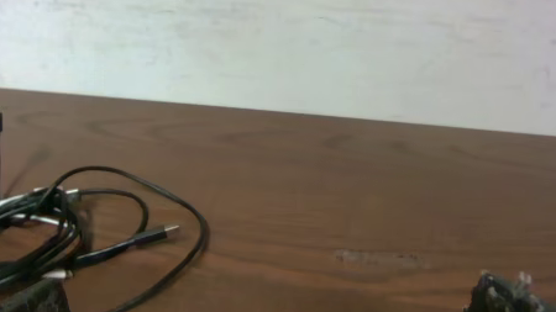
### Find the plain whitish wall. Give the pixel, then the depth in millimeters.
(302, 27), 565 mm

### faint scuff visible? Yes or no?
Yes.

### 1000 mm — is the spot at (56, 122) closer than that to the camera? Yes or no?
Yes.

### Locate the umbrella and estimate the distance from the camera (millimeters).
I can't spot any umbrella.

